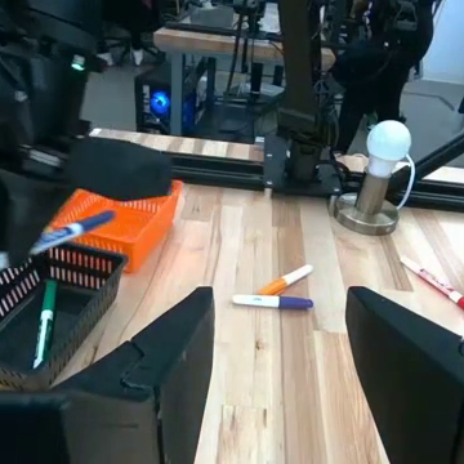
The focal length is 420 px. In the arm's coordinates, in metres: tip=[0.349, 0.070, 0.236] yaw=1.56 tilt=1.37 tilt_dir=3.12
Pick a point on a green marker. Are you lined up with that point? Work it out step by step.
Green marker: pixel (47, 315)
Spot straight below the gripper: below the image
Gap right in the image: about -0.202 m
Gap up in the image: about 0.227 m
Image right, in the arm's axes = (cos(yaw), sin(yaw)) = (cos(1.56), sin(1.56)) = (0.011, 1.000)
Image up, in the arm's axes = (-sin(yaw), cos(yaw)) = (-1.000, 0.011)
Move = gap right * image right + gap up * image up = -0.202 * (0.011, 1.000) + 0.227 * (-1.000, 0.011) = (-0.229, -0.200) m
New position = tip + move = (0.349, 0.070) + (-0.229, -0.200) = (0.120, -0.130) m
Distance to move = sqrt((-0.229)^2 + (-0.200)^2) = 0.304 m
Lined up (within 0.02 m)? 0.304 >= 0.02, so no
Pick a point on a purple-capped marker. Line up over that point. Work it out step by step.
Purple-capped marker: pixel (250, 300)
Spot straight below the gripper: below the image
Gap right in the image: about 0.000 m
Gap up in the image: about 0.273 m
Image right, in the arm's axes = (cos(yaw), sin(yaw)) = (cos(1.56), sin(1.56)) = (0.011, 1.000)
Image up, in the arm's axes = (-sin(yaw), cos(yaw)) = (-1.000, 0.011)
Move = gap right * image right + gap up * image up = 0.000 * (0.011, 1.000) + 0.273 * (-1.000, 0.011) = (-0.273, 0.003) m
New position = tip + move = (0.349, 0.070) + (-0.273, 0.003) = (0.076, 0.073) m
Distance to move = sqrt((-0.273)^2 + 0.003^2) = 0.273 m
Lined up to begin with (within 0.02 m)? 0.273 >= 0.02, so no
